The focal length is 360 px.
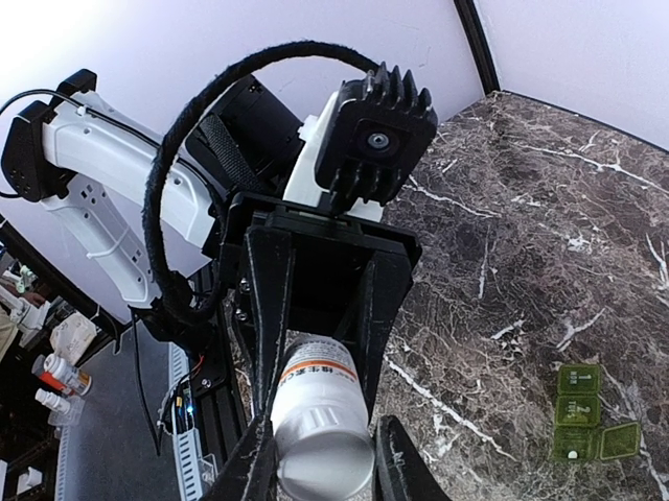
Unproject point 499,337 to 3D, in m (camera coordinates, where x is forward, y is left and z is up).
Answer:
(0.337, -0.182, -0.090)

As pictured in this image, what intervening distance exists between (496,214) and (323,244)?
1.218 feet

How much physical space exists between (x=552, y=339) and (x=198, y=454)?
44.4 centimetres

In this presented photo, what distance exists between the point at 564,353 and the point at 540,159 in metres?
0.318

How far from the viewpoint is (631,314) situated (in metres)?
0.267

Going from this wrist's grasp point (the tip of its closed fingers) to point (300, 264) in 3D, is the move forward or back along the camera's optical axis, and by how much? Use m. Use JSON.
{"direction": "forward", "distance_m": 0.075}

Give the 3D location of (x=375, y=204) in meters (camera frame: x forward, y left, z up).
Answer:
(0.180, -0.026, 0.024)

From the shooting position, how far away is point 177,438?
43.5 cm

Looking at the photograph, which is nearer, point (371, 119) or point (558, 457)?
point (371, 119)

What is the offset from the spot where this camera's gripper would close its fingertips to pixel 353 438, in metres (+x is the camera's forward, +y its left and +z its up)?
(-0.007, -0.007, 0.002)

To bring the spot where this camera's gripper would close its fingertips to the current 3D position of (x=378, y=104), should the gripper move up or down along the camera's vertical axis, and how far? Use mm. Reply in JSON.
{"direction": "up", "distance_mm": 99}

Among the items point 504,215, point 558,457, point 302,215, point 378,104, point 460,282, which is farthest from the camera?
point 504,215

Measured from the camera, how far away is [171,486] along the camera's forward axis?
37.8 cm

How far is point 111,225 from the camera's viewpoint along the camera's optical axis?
14.27 inches

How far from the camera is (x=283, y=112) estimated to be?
21.3 cm

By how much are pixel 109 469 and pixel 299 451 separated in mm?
593

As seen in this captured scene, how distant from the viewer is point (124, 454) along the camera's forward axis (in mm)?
454

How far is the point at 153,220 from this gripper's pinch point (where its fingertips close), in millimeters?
94

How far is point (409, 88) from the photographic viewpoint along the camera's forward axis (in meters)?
0.110

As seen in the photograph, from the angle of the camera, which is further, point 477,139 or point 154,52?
point 477,139

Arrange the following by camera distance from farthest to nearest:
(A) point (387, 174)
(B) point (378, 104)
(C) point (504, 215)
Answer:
(C) point (504, 215) → (A) point (387, 174) → (B) point (378, 104)

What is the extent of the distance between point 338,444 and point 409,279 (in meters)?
0.094

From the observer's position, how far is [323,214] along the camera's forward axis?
0.580ft

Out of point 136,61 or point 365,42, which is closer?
point 136,61

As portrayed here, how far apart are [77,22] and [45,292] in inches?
40.46

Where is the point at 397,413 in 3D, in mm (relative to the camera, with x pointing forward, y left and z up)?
(335, -75, -166)

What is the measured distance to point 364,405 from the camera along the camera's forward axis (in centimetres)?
10.5
